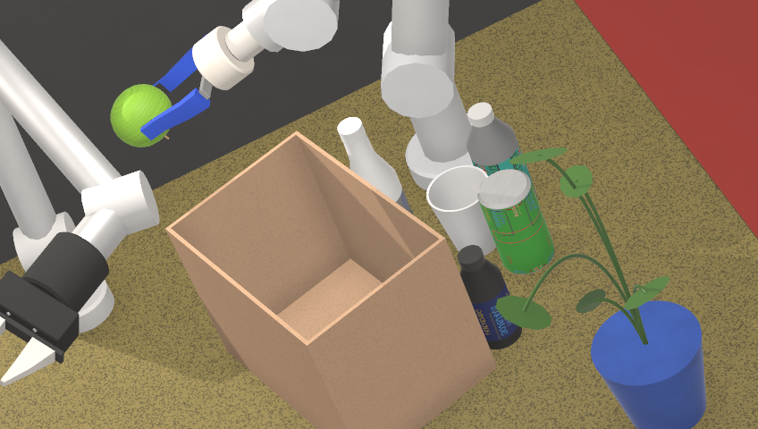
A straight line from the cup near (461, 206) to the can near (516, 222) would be fourteen centimetres long.
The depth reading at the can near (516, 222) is three hundred two centimetres.
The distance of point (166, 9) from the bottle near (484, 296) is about seventy-three centimetres.
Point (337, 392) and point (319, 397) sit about five centimetres from each other.
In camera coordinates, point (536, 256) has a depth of three hundred six centimetres.
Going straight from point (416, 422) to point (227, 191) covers thirty-six centimetres.
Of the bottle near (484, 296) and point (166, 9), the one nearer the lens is the bottle near (484, 296).
